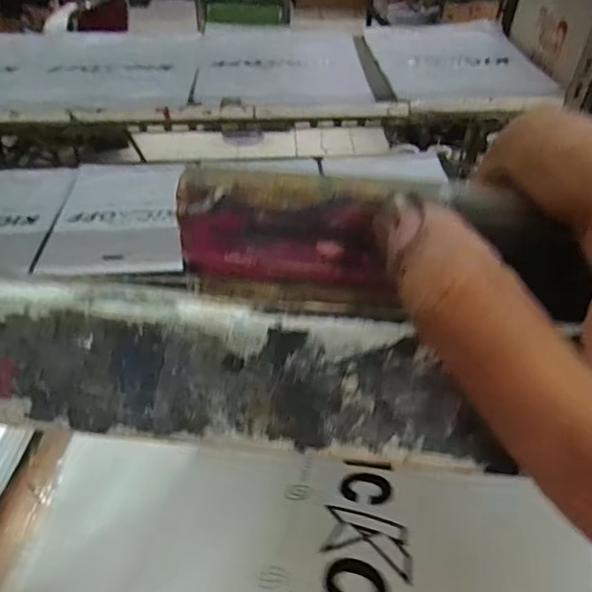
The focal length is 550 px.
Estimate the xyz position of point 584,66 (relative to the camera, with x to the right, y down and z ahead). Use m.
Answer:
(0.606, -0.482, 1.146)

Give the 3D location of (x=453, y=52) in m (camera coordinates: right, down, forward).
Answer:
(0.394, -0.609, 1.364)

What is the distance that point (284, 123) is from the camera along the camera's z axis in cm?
115.2

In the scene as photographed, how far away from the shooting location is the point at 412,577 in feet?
1.241

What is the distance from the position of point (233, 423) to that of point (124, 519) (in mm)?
283

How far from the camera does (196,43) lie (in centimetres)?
138.1

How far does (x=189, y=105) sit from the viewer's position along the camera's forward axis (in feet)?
3.693

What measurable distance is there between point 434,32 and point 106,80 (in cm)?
87.4

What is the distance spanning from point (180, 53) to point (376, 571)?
1292mm

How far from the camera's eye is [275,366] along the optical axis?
0.424 feet

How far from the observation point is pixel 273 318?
0.131 meters

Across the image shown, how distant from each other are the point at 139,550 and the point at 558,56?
139.0 centimetres

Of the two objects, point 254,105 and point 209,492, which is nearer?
point 209,492

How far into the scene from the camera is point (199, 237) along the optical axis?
0.146 metres

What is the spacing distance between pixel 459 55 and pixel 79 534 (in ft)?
4.451

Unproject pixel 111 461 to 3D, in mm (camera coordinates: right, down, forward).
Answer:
(-124, 112, 367)

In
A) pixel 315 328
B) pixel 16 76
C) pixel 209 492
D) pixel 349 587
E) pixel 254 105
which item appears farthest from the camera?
pixel 16 76

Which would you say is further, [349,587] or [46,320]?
[349,587]

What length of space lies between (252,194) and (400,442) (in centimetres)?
7.0

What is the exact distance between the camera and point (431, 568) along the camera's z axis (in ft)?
1.261

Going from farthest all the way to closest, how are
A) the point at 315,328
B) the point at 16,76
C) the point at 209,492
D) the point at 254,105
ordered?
the point at 16,76 > the point at 254,105 > the point at 209,492 > the point at 315,328

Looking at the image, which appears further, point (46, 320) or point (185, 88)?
point (185, 88)

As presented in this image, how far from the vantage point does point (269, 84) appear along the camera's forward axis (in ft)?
4.100
